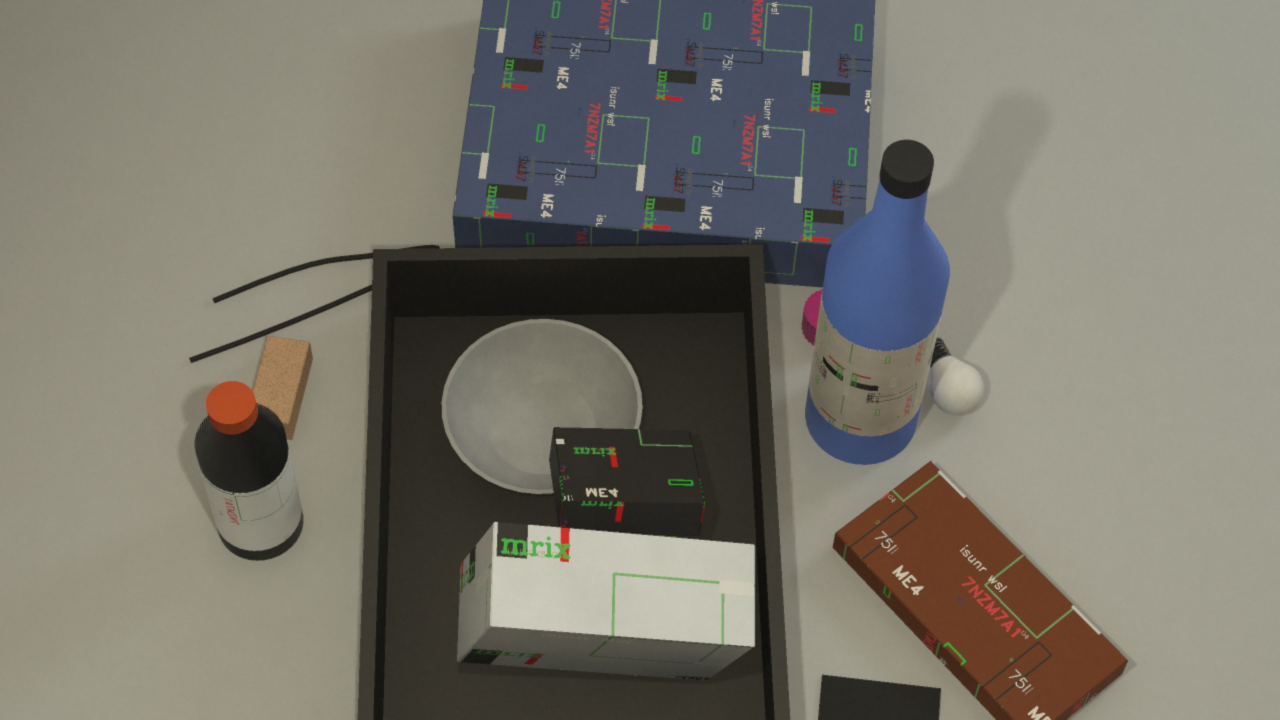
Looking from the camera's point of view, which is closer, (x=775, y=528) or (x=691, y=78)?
(x=775, y=528)

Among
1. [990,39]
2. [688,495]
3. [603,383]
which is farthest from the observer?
[990,39]

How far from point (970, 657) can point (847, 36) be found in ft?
1.543

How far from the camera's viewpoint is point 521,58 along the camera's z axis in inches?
71.01

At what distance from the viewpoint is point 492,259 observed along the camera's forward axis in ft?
5.567

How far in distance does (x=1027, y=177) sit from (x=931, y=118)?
83 millimetres

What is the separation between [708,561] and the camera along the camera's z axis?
4.995 feet

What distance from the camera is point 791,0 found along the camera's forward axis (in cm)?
183.4

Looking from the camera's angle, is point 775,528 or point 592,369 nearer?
point 775,528

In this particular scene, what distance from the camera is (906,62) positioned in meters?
1.878

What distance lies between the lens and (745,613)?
1.518 metres

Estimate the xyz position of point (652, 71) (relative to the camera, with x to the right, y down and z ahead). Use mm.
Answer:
(9, -204, 1800)

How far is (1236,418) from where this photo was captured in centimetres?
173.0

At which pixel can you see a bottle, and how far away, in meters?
(879, 318), 1.547 meters

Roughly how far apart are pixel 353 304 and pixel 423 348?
0.204 feet

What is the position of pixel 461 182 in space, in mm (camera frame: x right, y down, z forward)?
(-122, -122, 1749)

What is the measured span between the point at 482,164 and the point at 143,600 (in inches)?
14.79

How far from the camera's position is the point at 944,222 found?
1807 mm
